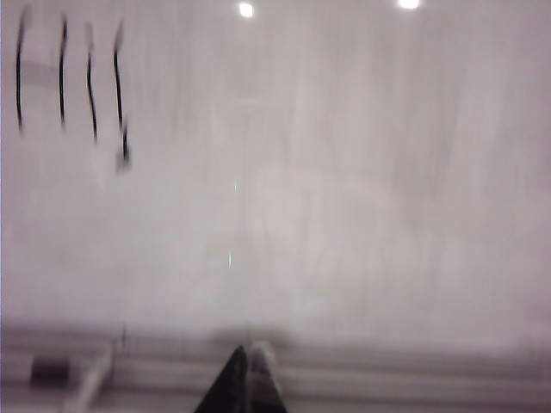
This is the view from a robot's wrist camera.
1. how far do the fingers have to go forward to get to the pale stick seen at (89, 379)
0.173 meters
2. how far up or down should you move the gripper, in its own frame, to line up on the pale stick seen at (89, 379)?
down by 0.266 meters
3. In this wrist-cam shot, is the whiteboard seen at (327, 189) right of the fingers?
yes
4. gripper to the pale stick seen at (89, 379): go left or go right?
left
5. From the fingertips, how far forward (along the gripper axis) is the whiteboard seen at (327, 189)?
0.293 meters
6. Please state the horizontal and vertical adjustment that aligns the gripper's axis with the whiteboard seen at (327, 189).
right by 0.052 meters; down by 0.117 meters
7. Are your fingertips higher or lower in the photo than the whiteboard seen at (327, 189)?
lower
